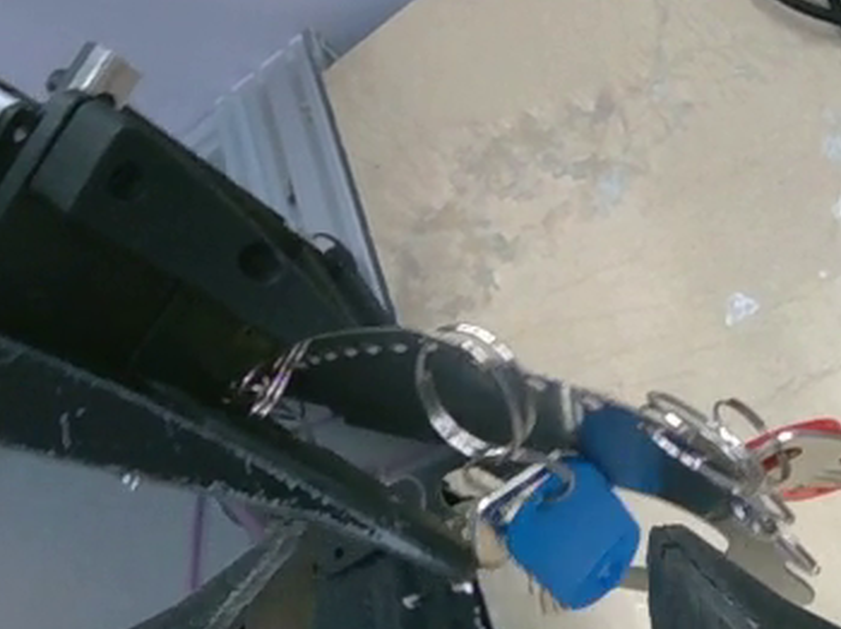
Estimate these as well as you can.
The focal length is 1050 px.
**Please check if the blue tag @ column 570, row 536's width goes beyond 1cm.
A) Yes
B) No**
A

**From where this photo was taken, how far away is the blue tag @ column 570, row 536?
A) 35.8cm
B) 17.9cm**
B

